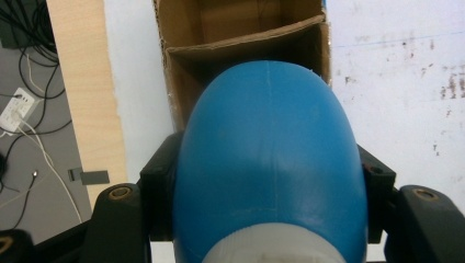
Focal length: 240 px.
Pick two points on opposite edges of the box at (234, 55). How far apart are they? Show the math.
Actual size ~ 10.1 cm
Edges: (163, 66), (328, 42)
Apparent size = sqrt((328 - 163)**2 + (66 - 42)**2) = 167 px
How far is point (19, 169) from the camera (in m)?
1.14
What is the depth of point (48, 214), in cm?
117.0
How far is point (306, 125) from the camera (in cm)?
7.2
